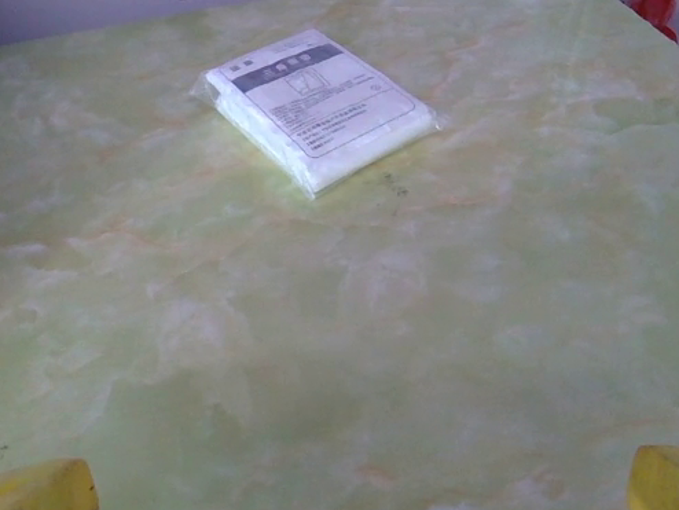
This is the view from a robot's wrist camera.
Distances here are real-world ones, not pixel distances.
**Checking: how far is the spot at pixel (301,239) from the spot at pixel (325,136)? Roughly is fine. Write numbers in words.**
five centimetres

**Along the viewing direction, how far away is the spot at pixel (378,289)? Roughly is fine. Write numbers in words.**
twenty centimetres

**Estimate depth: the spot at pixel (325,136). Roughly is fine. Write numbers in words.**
twenty-four centimetres

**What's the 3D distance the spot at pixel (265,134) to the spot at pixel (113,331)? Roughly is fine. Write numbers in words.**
eleven centimetres

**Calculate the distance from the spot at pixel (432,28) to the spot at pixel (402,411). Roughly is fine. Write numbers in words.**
twenty-six centimetres

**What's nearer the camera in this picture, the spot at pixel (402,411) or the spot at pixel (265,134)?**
the spot at pixel (402,411)

